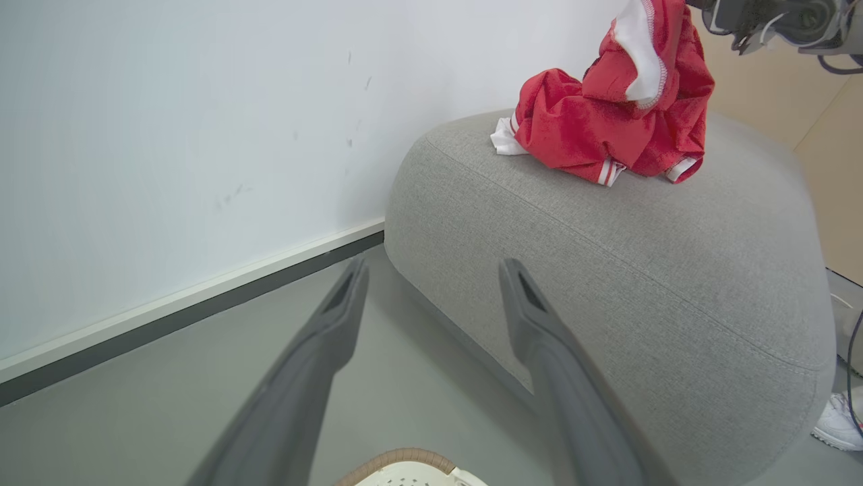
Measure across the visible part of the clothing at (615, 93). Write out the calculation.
True size ≈ 20.7 cm
Opposite edges: (520, 93), (710, 93)
Apparent size = 710 − 520 = 190 px
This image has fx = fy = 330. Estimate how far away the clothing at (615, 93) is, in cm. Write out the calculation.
Distance from the camera = focal length × true size ÷ apparent size = 330 × 20.7 ÷ 190 = 36.0 cm
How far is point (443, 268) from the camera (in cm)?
45.0
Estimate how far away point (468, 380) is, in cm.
53.4
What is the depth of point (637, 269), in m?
0.318
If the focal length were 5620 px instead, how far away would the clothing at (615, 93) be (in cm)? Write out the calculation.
Distance from the camera = focal length × true size ÷ apparent size = 5620 × 20.7 ÷ 190 = 612.3 cm
